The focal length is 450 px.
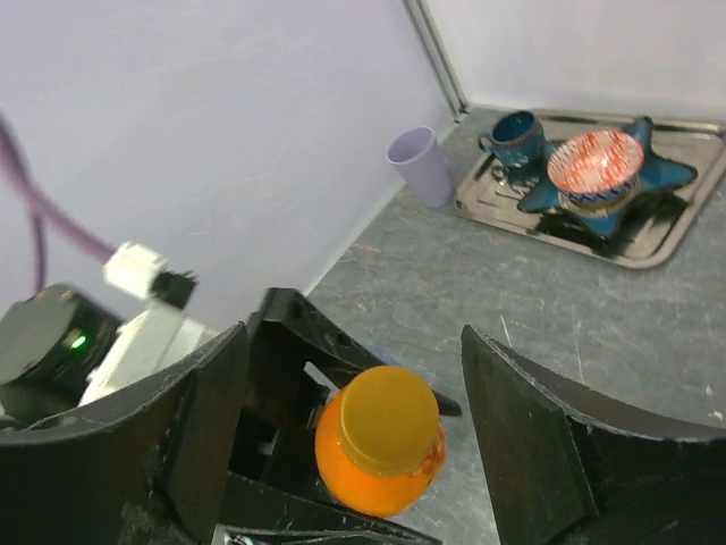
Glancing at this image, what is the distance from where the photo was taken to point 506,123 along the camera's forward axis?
74.8 cm

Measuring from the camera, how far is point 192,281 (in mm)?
185

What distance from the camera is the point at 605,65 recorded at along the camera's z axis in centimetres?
66.8

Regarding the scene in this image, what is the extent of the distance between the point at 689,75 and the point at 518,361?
695 millimetres

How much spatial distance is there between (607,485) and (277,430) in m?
0.187

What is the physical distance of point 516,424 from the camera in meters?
0.098

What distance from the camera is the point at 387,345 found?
2.247 feet

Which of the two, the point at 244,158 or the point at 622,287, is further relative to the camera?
the point at 244,158

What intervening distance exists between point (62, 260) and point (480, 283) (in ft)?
2.033

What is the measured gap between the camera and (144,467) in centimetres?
7.7

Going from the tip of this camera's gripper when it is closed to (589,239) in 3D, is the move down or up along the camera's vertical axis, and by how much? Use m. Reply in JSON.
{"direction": "up", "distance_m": 0.068}

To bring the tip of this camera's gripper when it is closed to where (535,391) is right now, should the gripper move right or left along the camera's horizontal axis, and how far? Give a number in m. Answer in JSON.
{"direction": "right", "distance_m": 0.038}

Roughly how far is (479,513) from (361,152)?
0.660 m

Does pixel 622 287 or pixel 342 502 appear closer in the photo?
pixel 342 502

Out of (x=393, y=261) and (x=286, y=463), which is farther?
(x=393, y=261)

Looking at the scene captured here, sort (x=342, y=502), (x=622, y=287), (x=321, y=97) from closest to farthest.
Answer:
(x=342, y=502)
(x=622, y=287)
(x=321, y=97)

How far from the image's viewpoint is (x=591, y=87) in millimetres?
716

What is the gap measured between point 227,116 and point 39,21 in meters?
0.255

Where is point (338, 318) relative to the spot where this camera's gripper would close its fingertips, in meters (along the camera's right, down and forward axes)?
(-0.037, 0.057, 0.620)

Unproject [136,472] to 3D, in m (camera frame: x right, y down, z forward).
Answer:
(-0.038, 0.034, 0.074)

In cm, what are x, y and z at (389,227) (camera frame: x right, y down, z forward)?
(5.4, -8.6, 83.8)

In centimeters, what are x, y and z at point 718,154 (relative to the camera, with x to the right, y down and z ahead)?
(47.2, -15.6, 57.9)

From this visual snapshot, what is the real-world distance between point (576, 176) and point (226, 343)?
653 mm

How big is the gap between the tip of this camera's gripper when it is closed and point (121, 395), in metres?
0.076

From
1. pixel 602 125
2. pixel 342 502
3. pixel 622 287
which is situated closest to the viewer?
pixel 342 502

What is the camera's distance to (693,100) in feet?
2.019

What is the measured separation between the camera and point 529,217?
2.235 ft
